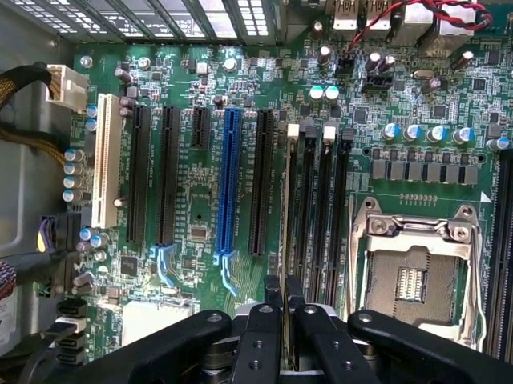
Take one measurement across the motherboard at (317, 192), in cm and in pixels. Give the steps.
True span ≈ 27.1 cm
Endpoints: (65, 199), (499, 188)
Span in the image = sqrt((499 - 65)^2 + (199 - 188)^2) = 434 px
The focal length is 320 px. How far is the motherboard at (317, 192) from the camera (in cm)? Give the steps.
Depth = focal length * true span / span in the image = 320 * 27.1 / 434 = 20.0 cm
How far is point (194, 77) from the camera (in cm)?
20.4
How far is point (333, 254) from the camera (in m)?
0.193
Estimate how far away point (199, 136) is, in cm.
19.6
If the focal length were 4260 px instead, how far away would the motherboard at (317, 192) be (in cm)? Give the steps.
Depth = focal length * true span / span in the image = 4260 * 27.1 / 434 = 266.0 cm
